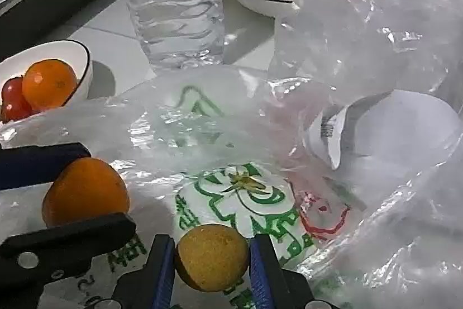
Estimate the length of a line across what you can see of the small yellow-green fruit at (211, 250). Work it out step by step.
True span: about 2.4 cm
Edge pixels: (211, 224), (211, 291)
Apparent span = 291 - 224 = 67 px
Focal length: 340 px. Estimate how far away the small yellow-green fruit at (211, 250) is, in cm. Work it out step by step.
Depth = focal length * true span / apparent span = 340 * 2.4 / 67 = 12.2 cm
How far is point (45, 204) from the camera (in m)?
0.140
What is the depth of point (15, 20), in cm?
32.2
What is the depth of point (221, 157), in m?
0.191
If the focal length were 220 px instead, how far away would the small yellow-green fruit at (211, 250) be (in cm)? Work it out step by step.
Depth = focal length * true span / apparent span = 220 * 2.4 / 67 = 7.9 cm
